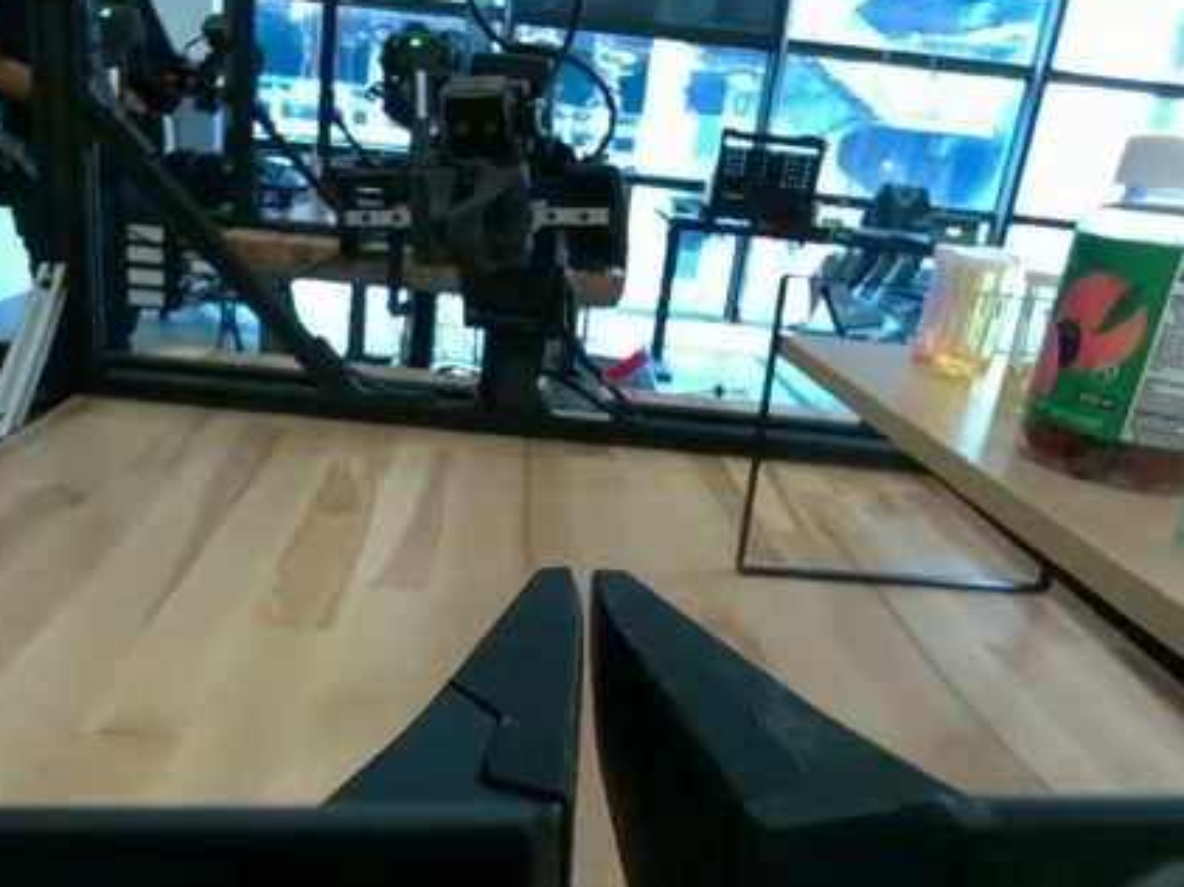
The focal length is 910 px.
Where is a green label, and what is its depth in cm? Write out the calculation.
Pixel: (1157, 304)
Opposite edges: (1128, 441), (1183, 249)
Apparent size = sqrt((1183 - 1128)^2 + (441 - 249)^2) = 200 px
True size ≈ 6.3 cm
Distance from the camera = focal length * true size / apparent size = 910 * 6.3 / 200 = 28.7 cm
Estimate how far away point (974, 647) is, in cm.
49.4
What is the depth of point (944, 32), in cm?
440.4
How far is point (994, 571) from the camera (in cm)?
59.4
